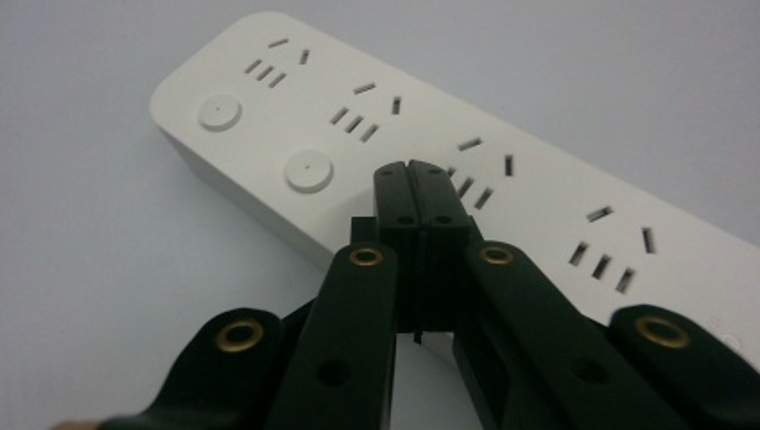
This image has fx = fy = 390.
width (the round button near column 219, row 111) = 14 millimetres
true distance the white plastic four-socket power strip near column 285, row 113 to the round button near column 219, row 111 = 23 millimetres
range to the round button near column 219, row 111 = 131 millimetres
